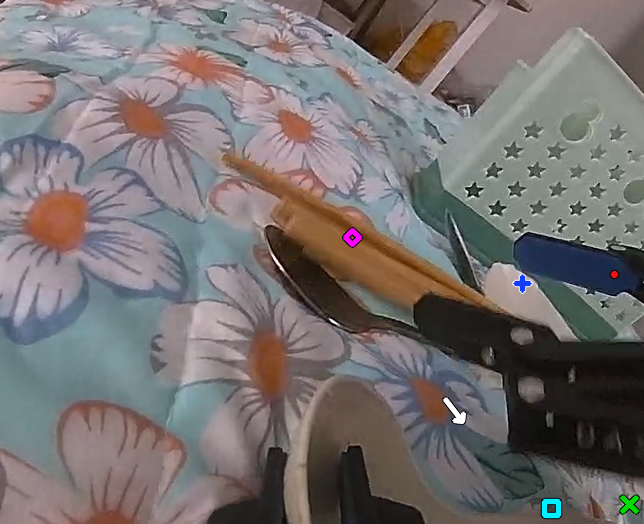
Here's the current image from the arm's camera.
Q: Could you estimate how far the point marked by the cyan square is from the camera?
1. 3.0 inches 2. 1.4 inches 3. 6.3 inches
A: 3. 6.3 inches
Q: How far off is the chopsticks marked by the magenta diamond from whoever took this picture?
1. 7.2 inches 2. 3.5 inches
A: 1. 7.2 inches
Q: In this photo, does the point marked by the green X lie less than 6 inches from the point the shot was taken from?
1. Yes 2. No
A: 2. No
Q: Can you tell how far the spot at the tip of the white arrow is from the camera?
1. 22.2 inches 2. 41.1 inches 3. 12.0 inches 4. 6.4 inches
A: 4. 6.4 inches
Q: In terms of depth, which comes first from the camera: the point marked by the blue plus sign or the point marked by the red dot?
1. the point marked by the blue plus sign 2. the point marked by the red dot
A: 2. the point marked by the red dot
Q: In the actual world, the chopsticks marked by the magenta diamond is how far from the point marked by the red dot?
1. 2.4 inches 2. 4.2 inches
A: 2. 4.2 inches
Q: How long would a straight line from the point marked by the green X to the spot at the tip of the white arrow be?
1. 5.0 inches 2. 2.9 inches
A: 1. 5.0 inches
